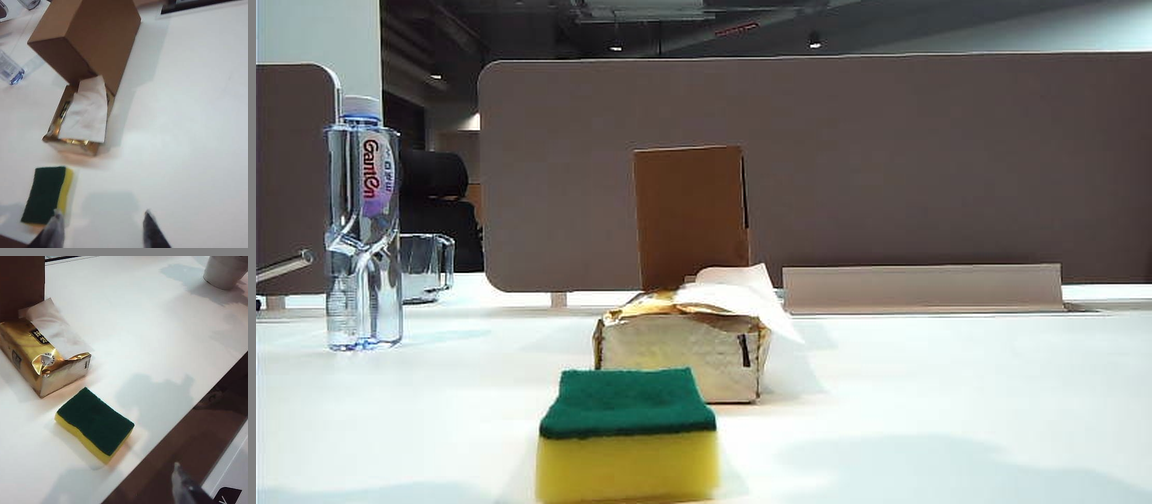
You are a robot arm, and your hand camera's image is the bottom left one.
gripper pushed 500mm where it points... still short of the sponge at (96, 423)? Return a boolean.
false

